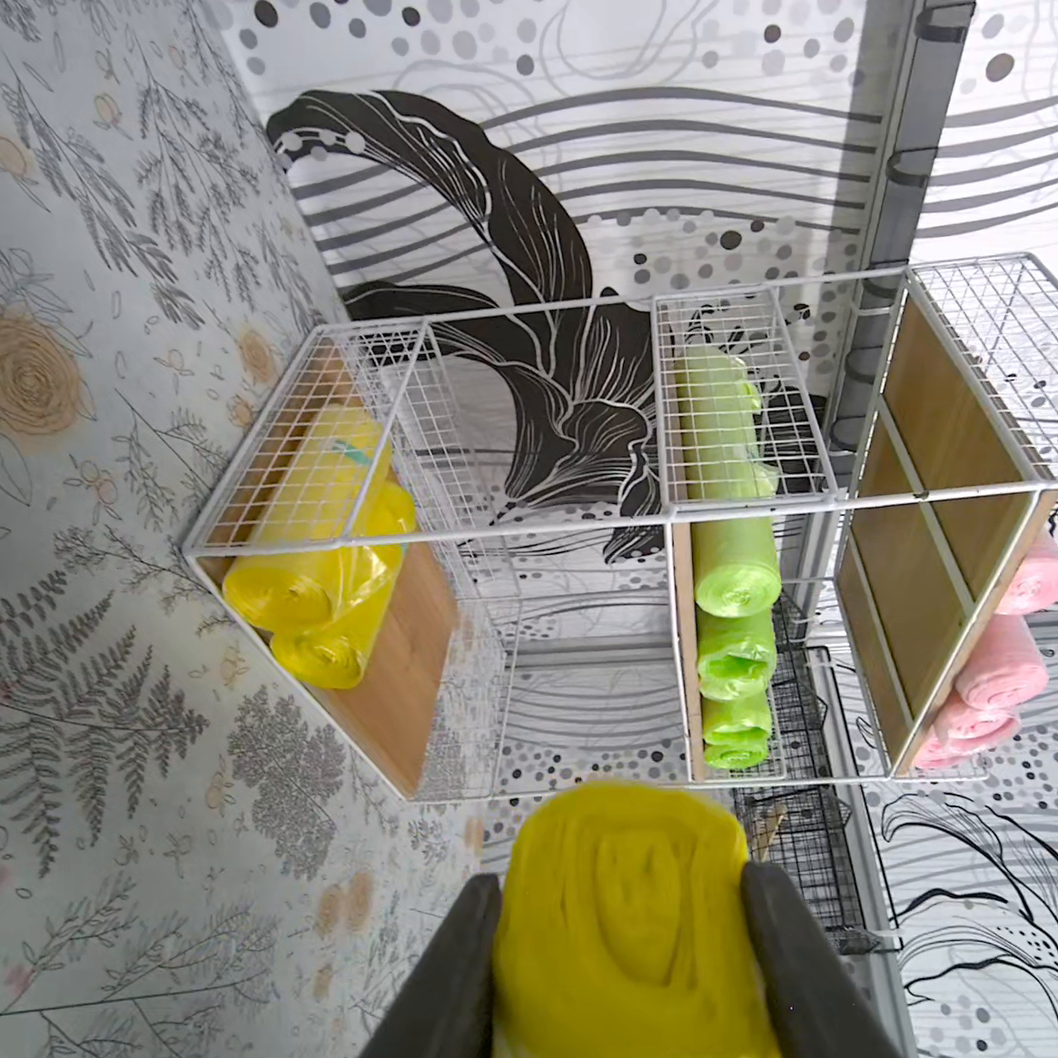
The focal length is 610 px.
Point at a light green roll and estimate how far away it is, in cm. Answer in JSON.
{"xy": [736, 641], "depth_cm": 35.6}
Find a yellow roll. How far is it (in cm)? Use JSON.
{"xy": [627, 982], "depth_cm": 7.3}
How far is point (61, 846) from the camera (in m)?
0.234
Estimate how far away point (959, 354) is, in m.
0.339
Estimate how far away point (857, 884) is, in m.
0.683
